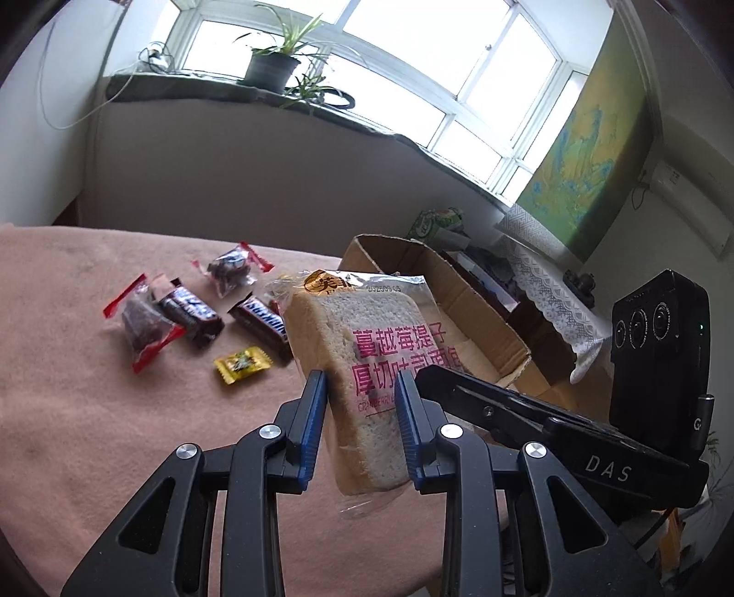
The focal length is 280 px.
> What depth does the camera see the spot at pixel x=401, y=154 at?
78.3 centimeters
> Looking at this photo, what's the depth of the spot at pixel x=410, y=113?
140.2 centimeters
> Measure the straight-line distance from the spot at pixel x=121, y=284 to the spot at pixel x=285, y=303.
22.1 centimeters
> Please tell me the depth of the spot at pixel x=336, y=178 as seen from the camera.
77.1 centimeters
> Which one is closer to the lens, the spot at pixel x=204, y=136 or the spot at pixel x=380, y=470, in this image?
the spot at pixel x=380, y=470
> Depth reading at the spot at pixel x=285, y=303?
14.1 centimeters
